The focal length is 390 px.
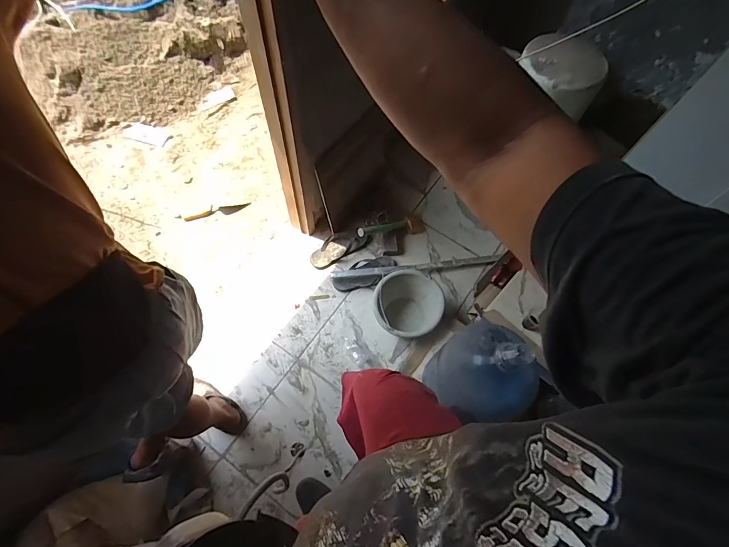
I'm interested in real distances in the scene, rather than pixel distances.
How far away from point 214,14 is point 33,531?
102.02 inches

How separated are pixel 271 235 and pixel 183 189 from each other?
1.950ft

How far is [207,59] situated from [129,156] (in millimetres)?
771

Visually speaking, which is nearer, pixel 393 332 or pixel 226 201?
pixel 393 332

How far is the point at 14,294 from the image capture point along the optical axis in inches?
16.39

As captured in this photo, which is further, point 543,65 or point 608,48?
point 608,48

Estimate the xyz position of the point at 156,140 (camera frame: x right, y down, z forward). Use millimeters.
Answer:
(-1137, -726, 2118)

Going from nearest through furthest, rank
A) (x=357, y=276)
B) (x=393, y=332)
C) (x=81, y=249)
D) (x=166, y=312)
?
(x=81, y=249) → (x=166, y=312) → (x=393, y=332) → (x=357, y=276)

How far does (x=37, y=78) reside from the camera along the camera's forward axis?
80.47 inches

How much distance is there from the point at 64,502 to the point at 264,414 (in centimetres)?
58.9

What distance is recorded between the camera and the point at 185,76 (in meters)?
2.29

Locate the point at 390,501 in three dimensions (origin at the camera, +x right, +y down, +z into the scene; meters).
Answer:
(0.021, 0.180, 0.305)

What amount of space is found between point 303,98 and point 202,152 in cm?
102.4

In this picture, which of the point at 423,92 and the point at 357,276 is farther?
the point at 357,276

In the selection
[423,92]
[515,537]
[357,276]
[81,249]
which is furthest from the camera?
[357,276]

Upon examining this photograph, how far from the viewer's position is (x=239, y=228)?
1.86 metres

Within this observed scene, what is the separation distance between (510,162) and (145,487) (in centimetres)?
140.3

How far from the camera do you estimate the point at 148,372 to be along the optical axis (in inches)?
25.26

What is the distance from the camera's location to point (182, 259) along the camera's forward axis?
1.76 metres

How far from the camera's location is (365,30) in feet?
1.02

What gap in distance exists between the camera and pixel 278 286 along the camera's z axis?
5.494 feet

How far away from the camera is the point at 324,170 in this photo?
156.5cm

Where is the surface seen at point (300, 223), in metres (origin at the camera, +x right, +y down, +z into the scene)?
(-0.272, -0.216, 1.655)
